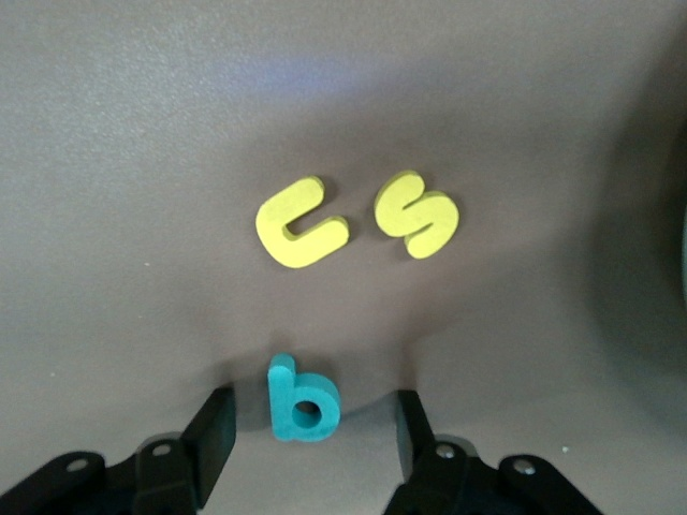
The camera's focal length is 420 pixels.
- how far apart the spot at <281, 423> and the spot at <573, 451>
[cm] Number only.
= 11.2
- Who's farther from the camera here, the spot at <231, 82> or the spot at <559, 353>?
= spot at <559, 353>
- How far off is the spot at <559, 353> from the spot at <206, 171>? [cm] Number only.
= 13.3
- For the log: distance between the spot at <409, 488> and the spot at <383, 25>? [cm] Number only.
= 11.7
